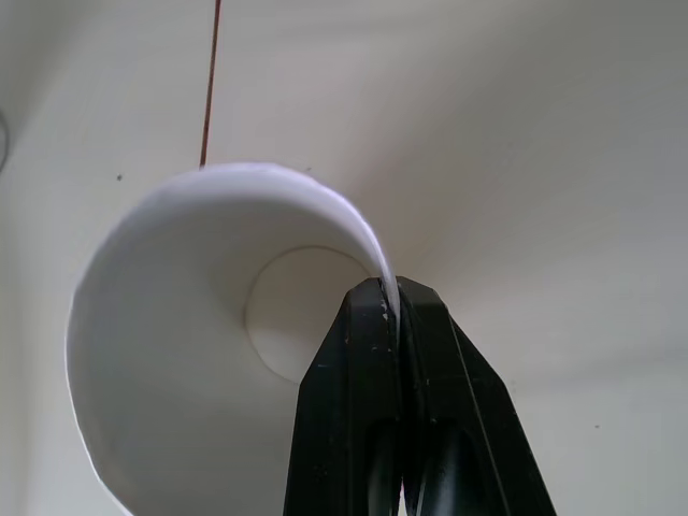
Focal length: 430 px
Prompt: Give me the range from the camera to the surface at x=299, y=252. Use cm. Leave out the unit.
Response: 15

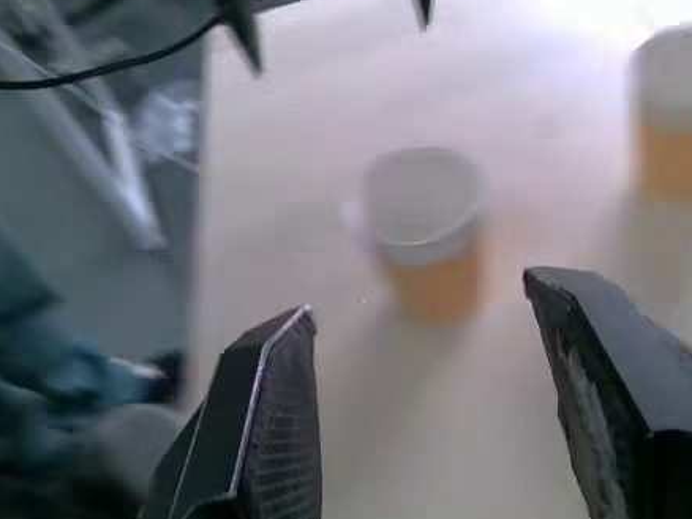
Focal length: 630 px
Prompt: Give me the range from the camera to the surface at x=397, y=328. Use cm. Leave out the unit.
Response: 36

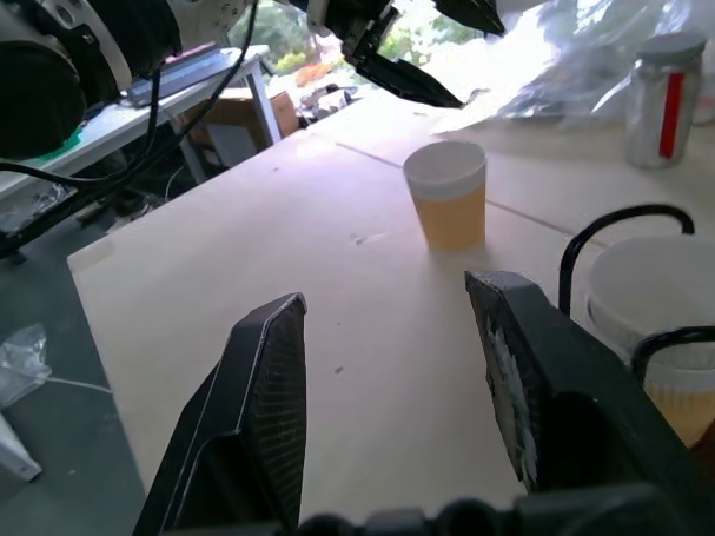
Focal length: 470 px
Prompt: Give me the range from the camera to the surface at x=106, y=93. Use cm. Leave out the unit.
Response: 27

